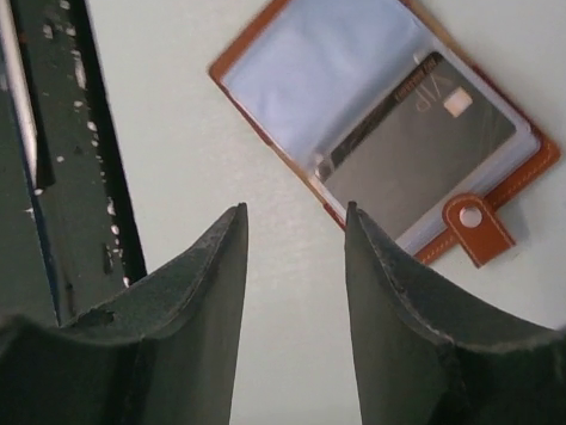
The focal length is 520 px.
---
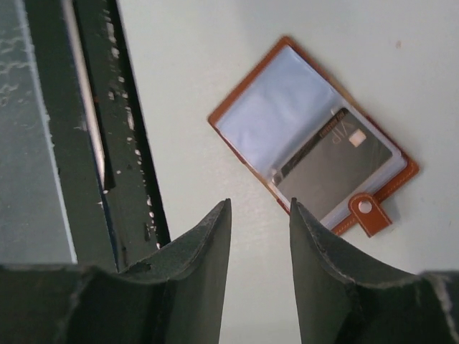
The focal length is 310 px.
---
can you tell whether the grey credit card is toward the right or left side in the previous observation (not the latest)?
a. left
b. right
b. right
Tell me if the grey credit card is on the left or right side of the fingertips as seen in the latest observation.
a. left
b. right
b. right
